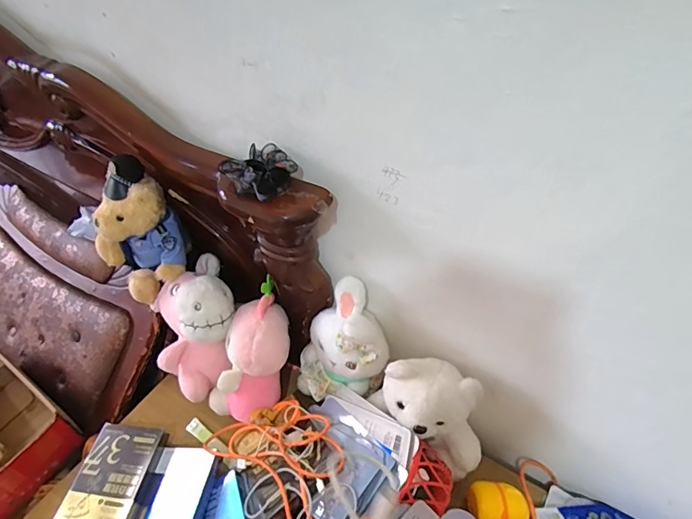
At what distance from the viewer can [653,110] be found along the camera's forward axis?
379mm

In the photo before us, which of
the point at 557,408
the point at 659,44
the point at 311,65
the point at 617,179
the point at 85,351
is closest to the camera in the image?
the point at 659,44

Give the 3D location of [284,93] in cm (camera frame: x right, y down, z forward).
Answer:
(-7.7, -20.6, 55.6)

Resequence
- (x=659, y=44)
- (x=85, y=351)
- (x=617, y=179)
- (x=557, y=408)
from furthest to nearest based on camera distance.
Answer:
(x=85, y=351)
(x=557, y=408)
(x=617, y=179)
(x=659, y=44)

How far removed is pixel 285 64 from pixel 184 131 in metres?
0.29

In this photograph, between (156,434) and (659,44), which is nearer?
(659,44)

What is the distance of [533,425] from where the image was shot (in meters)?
0.71

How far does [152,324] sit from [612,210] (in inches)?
28.65

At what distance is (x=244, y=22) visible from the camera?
527 mm

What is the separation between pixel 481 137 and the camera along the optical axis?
1.521 ft

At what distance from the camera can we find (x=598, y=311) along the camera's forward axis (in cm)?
51.4

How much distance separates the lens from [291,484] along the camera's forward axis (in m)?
0.64

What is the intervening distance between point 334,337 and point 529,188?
0.35m

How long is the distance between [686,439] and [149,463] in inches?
28.97

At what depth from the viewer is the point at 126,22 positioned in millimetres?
649

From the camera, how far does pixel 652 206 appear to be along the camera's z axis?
1.368ft

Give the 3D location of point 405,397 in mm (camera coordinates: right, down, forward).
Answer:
(82, 195, 649)

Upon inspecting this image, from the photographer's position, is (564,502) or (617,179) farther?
(564,502)

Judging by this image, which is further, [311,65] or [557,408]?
[557,408]

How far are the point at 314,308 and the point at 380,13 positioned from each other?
43.8 cm

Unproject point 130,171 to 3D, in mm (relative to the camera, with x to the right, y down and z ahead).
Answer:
(-352, -143, 707)

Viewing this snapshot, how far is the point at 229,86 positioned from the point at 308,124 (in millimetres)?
136

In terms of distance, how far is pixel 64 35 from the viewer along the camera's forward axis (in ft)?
2.44
